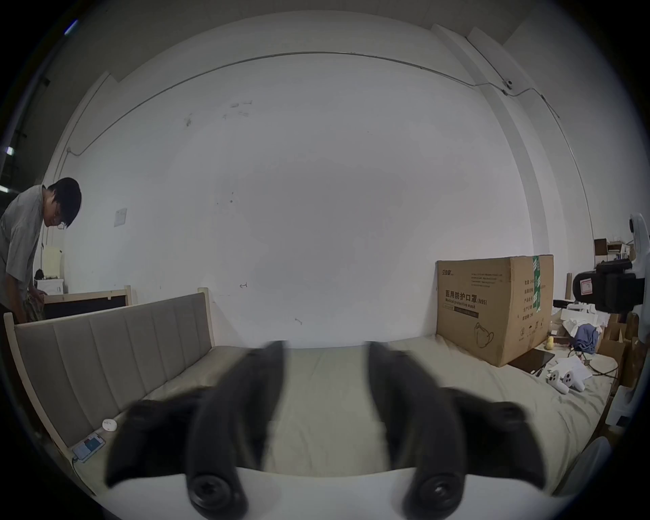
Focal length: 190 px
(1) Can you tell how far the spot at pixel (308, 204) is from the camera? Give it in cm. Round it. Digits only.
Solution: 115
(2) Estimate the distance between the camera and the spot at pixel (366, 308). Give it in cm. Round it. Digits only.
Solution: 114
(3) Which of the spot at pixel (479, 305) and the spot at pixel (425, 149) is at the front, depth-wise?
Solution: spot at pixel (479, 305)
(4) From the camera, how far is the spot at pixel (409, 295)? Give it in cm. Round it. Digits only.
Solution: 115
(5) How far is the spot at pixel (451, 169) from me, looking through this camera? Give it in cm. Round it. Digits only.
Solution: 118
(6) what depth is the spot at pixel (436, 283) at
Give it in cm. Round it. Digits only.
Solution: 116
